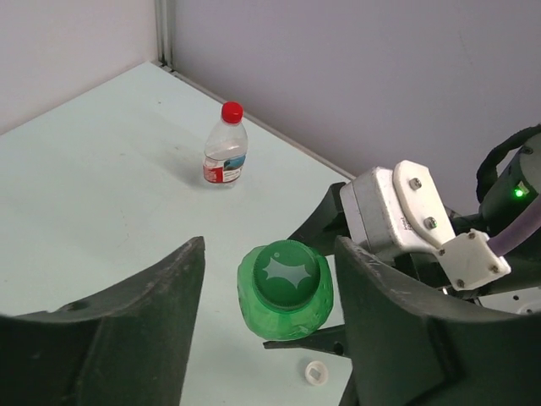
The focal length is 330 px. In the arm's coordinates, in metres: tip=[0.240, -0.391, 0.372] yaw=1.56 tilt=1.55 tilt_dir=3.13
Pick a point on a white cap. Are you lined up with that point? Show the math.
White cap: pixel (316, 372)
Going straight down, the gripper lands at: (268, 247)
Error right in the image ≈ 0.142 m
Error up in the image ≈ 0.024 m, after correcting for the viewing angle (in raw pixels, the point is below the landing spot)
Image right, in the arm's axes = (cos(yaw), sin(yaw)) = (cos(1.56), sin(1.56)) = (0.011, 1.000)
Image up, in the arm's axes = (-sin(yaw), cos(yaw)) = (-1.000, 0.011)
Move = error right × image right + error up × image up = 0.142 × (0.011, 1.000) + 0.024 × (-1.000, 0.011) = (-0.022, 0.142) m
Goal = tip + move = (0.240, -0.391) + (-0.022, 0.142) = (0.218, -0.249) m
Distance to move = √((-0.022)² + 0.142²) = 0.144 m
Lined up (within 0.02 m)? 0.144 ≥ 0.02, so no
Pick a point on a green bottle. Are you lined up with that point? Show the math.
Green bottle: pixel (284, 281)
Going straight down, the gripper lands at: (268, 247)
Error right in the image ≈ 0.007 m
Error up in the image ≈ -0.016 m
Image right, in the arm's axes = (cos(yaw), sin(yaw)) = (cos(1.56), sin(1.56)) = (0.011, 1.000)
Image up, in the arm's axes = (-sin(yaw), cos(yaw)) = (-1.000, 0.011)
Move = error right × image right + error up × image up = 0.007 × (0.011, 1.000) + (-0.016) × (-1.000, 0.011) = (0.016, 0.007) m
Goal = tip + move = (0.240, -0.391) + (0.016, 0.007) = (0.256, -0.384) m
Distance to move = √(0.016² + 0.007²) = 0.017 m
Lined up (within 0.02 m)? 0.017 < 0.02, so yes
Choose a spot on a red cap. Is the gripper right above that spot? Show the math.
Red cap: pixel (232, 110)
Going straight down, the gripper lands at: (268, 247)
Error right in the image ≈ -0.022 m
Error up in the image ≈ 0.332 m
Image right, in the arm's axes = (cos(yaw), sin(yaw)) = (cos(1.56), sin(1.56)) = (0.011, 1.000)
Image up, in the arm's axes = (-sin(yaw), cos(yaw)) = (-1.000, 0.011)
Move = error right × image right + error up × image up = -0.022 × (0.011, 1.000) + 0.332 × (-1.000, 0.011) = (-0.332, -0.018) m
Goal = tip + move = (0.240, -0.391) + (-0.332, -0.018) = (-0.092, -0.409) m
Distance to move = √((-0.332)² + (-0.018)²) = 0.332 m
Lined up (within 0.02 m)? 0.332 ≥ 0.02, so no
